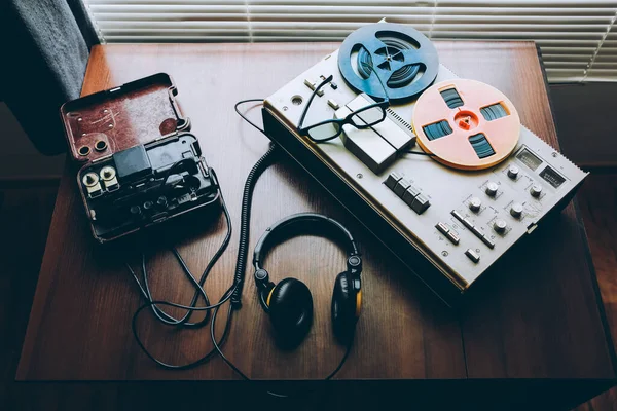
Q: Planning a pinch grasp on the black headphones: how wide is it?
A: 0.17 m
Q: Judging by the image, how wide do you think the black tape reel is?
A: 0.18 m
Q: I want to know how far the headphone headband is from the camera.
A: 1.54 m
